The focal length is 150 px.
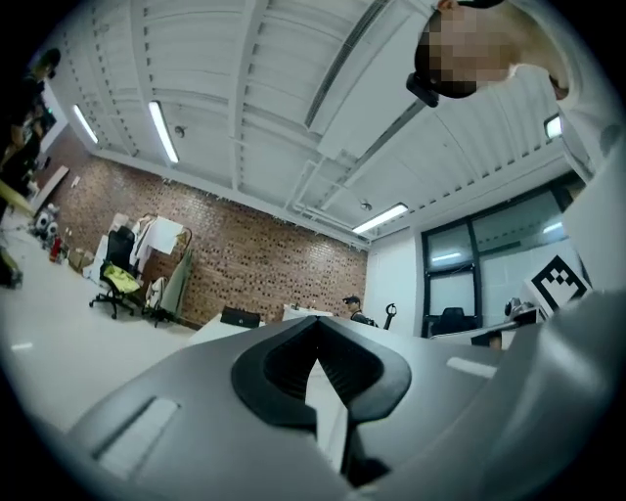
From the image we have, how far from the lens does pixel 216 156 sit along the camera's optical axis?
203.7 cm

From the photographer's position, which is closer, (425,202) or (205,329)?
(205,329)

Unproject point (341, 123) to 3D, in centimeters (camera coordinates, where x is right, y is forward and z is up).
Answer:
(25.9, 114.6, 117.1)

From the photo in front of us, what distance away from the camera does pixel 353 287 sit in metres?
3.163

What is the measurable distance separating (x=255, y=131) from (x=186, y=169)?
2044mm

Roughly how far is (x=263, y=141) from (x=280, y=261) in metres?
1.991

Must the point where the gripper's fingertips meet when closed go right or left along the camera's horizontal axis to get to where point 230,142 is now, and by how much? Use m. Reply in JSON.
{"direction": "left", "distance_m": 1.169}

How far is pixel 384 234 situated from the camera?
3060 millimetres

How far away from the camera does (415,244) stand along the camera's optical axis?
7.769ft

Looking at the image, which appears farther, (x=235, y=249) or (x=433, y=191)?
(x=235, y=249)

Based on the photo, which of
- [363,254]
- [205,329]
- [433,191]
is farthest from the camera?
[363,254]

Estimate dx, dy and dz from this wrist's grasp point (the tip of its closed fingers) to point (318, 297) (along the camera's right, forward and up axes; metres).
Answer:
(0.067, 2.680, -0.947)

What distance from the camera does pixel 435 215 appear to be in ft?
6.740

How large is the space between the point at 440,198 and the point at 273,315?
3475 millimetres

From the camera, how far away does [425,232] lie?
250.8cm

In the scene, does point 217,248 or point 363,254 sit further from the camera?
point 363,254

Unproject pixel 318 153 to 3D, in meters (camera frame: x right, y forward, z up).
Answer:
(0.052, 1.815, 1.284)

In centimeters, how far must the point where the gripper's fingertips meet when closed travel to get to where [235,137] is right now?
233.8

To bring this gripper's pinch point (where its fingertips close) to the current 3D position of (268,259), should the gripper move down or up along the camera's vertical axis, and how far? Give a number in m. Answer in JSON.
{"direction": "down", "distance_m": 0.180}

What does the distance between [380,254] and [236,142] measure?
3.341m

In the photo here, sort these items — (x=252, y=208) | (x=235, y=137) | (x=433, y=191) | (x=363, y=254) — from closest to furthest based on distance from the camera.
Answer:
(x=235, y=137) < (x=433, y=191) < (x=252, y=208) < (x=363, y=254)

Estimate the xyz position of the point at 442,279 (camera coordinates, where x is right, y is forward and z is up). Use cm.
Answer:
(215.6, 199.3, -54.8)

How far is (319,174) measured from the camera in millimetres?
1988

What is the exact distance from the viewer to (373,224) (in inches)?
96.21

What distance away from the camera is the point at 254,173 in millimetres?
2380

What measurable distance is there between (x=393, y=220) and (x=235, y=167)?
3.166 m

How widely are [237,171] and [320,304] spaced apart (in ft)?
9.490
